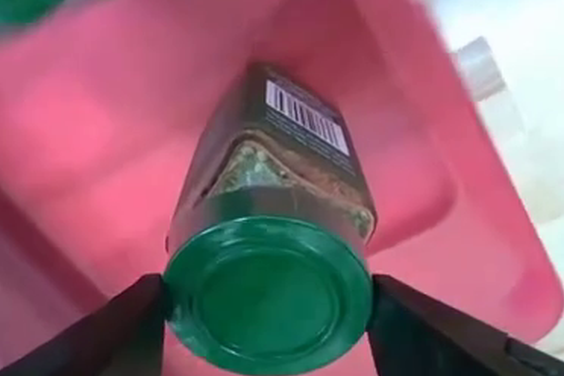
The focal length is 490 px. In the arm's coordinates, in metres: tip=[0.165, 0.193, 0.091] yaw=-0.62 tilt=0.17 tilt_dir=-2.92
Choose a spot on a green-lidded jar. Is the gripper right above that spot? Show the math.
Green-lidded jar: at (267, 275)
Going straight down, the gripper lands at: (268, 295)
Offset right in the picture ~ 0.000 m
Offset up in the picture ~ 0.011 m
Picture right, in the arm's axes = (cos(yaw), sin(yaw)) = (cos(-0.62), sin(-0.62)) = (0.814, -0.581)
Picture up, in the arm's axes = (-sin(yaw), cos(yaw)) = (0.581, 0.814)
Move = offset right * picture right + offset up * picture up = 0.000 * (0.814, -0.581) + 0.011 * (0.581, 0.814) = (0.006, 0.009) m
New position = tip + move = (0.165, 0.193) + (0.006, 0.009) = (0.171, 0.202) m
Distance to move = sqrt(0.006**2 + 0.009**2) = 0.011 m
Lined up (within 0.02 m)? 0.011 < 0.02, so yes
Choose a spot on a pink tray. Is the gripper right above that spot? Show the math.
Pink tray: at (68, 103)
Going straight down, the gripper lands at: (268, 295)
Offset right in the picture ~ -0.083 m
Offset up in the picture ~ 0.015 m
Picture right, in the arm's axes = (cos(yaw), sin(yaw)) = (cos(-0.62), sin(-0.62)) = (0.814, -0.581)
Picture up, in the arm's axes = (-sin(yaw), cos(yaw)) = (0.581, 0.814)
Move = offset right * picture right + offset up * picture up = -0.083 * (0.814, -0.581) + 0.015 * (0.581, 0.814) = (-0.059, 0.060) m
New position = tip + move = (0.165, 0.193) + (-0.059, 0.060) = (0.106, 0.253) m
Distance to move = sqrt((-0.059)**2 + 0.060**2) = 0.084 m
Lined up (within 0.02 m)? 0.084 >= 0.02, so no
